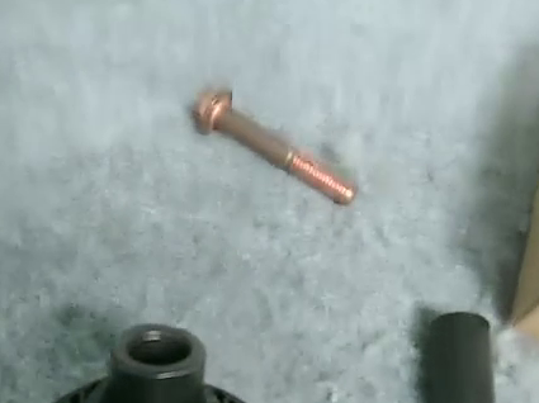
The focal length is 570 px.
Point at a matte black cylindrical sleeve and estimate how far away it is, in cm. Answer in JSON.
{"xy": [457, 388], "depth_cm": 17.1}
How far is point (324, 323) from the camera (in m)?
0.195
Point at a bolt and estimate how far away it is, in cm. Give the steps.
Location: (214, 113)
Opposite edges: (198, 102), (330, 171)
Apparent size = sqrt((330 - 198)^2 + (171 - 102)^2) = 149 px
Physical size ≈ 6.0 cm
Distance = focal length * physical size / apparent size = 570 * 6.0 / 149 = 23.0 cm
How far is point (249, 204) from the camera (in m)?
0.222
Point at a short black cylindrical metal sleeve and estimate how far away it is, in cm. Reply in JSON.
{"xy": [155, 392], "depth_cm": 10.5}
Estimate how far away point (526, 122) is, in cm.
25.9
